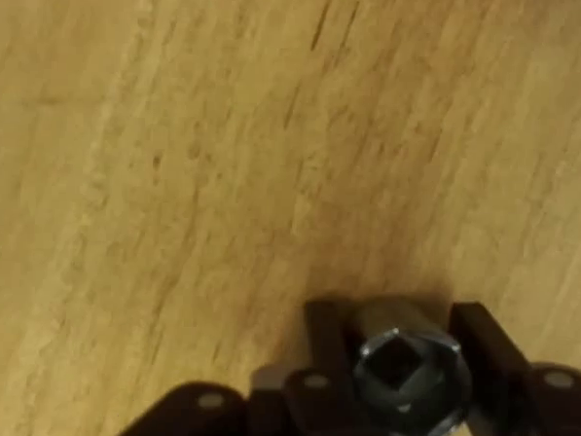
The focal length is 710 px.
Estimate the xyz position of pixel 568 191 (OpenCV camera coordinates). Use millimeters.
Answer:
(63, -6, 165)

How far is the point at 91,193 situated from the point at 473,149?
86mm

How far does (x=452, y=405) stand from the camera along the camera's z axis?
0.494 feet

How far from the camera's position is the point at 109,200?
0.16m

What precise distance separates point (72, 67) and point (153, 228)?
0.04m

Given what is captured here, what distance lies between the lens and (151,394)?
16.5cm

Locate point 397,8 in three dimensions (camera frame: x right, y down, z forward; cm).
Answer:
(2.3, -4.5, 15.8)

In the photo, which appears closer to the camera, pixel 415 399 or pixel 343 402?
pixel 343 402

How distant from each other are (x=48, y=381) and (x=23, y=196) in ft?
0.14

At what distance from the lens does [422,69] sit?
6.29 inches

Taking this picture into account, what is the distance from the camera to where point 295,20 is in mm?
157

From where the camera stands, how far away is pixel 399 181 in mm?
162

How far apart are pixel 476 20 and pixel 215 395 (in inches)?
3.89

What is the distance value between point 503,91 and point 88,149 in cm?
9.3

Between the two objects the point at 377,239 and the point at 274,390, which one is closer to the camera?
the point at 274,390

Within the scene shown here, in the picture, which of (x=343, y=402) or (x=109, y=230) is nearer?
(x=343, y=402)

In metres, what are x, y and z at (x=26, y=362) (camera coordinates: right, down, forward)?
(-0.061, 0.034, 0.163)

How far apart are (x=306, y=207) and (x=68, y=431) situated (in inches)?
3.04

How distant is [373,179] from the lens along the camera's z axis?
0.16 metres

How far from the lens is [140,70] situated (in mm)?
156

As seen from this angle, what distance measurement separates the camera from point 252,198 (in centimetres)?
16.1
